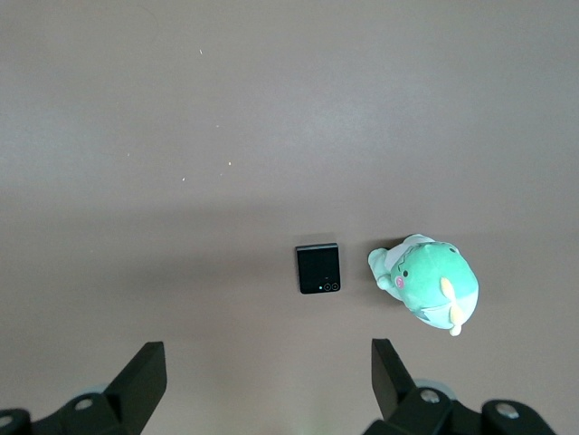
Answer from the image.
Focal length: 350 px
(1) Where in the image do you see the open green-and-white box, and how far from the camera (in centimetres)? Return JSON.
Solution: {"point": null, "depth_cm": null}
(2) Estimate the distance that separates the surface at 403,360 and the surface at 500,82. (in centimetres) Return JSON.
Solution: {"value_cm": 50.0}
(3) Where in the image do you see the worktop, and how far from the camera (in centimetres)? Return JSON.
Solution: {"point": [271, 109], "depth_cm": 56.0}
